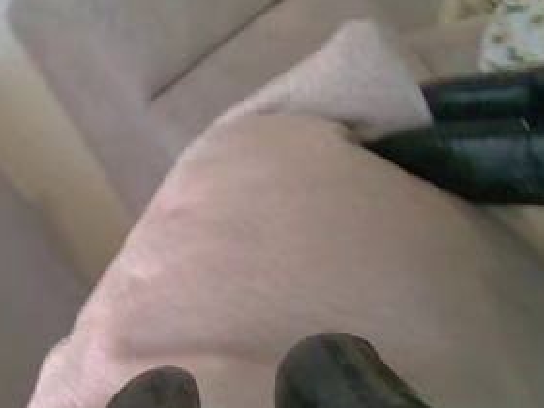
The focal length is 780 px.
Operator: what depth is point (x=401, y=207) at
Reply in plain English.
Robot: In camera coordinates, point (x=401, y=207) has a depth of 202 millimeters.
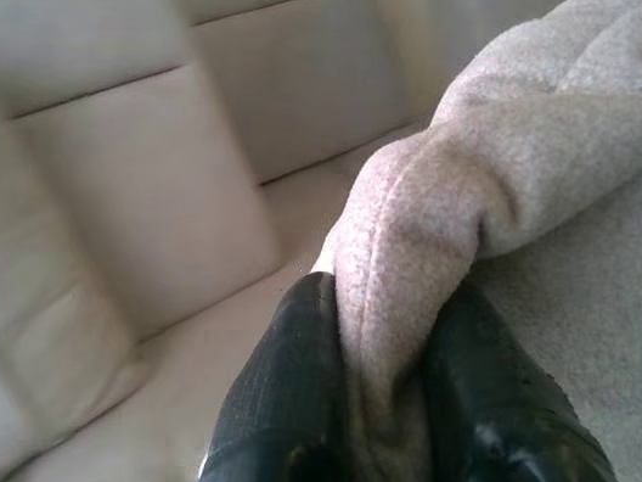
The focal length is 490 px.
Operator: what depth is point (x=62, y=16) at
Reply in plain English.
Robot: In camera coordinates, point (x=62, y=16) has a depth of 782 millimeters.
